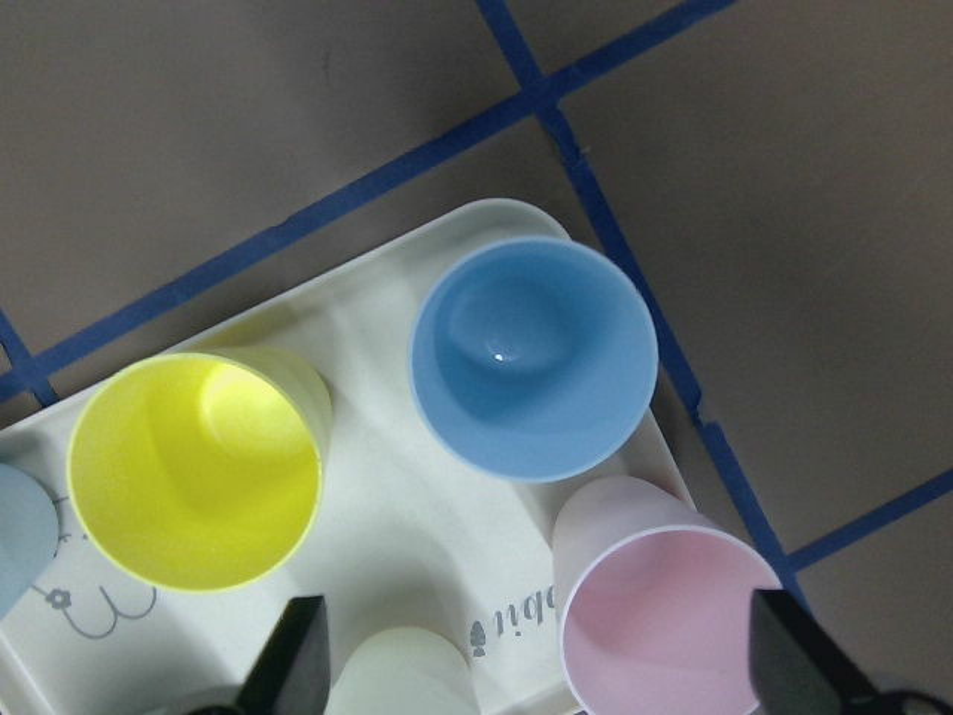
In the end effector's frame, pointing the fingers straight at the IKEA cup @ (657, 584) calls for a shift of 0.062 meters right and 0.051 meters down.
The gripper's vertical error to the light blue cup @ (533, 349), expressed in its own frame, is 0.050 meters up.
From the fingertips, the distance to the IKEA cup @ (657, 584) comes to 0.150 meters.
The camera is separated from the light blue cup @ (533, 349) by 0.274 meters.
